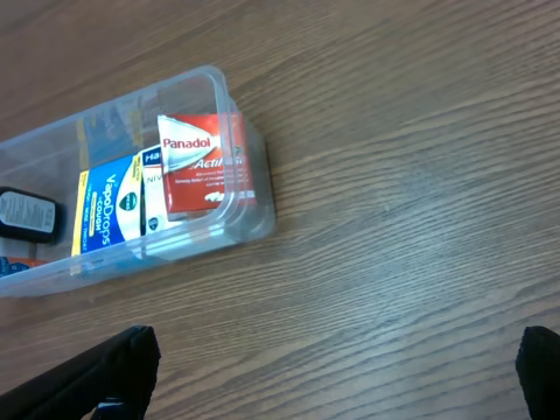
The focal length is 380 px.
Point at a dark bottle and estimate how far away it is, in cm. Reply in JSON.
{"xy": [13, 214], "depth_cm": 37.9}
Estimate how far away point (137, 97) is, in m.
0.316
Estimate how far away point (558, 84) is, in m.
0.319
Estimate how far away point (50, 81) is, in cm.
51.0
